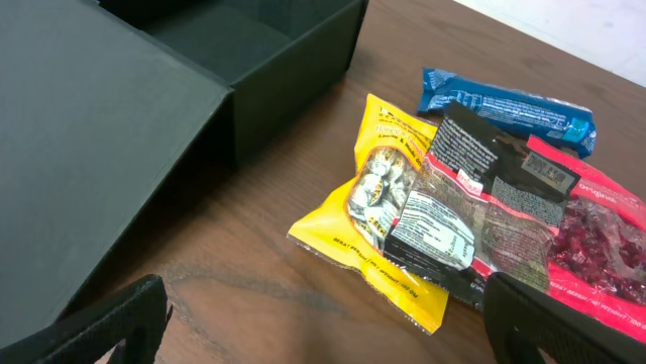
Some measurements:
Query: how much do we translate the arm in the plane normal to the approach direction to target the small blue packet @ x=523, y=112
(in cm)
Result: The offset is 19.3 cm right and 0.1 cm up.
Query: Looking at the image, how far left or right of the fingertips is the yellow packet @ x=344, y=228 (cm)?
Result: About 1.5 cm right, I think.
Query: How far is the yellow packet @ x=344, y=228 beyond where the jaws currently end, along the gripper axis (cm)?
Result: I'd say 10.1 cm.
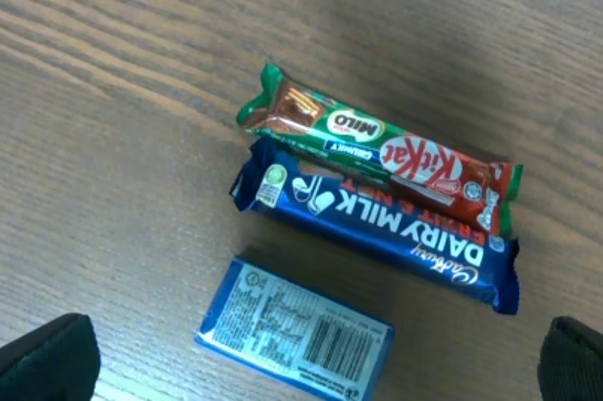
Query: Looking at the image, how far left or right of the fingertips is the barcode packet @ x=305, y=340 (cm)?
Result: About 0.3 cm left, I think.
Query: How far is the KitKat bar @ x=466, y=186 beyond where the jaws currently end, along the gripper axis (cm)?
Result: I'd say 13.3 cm.
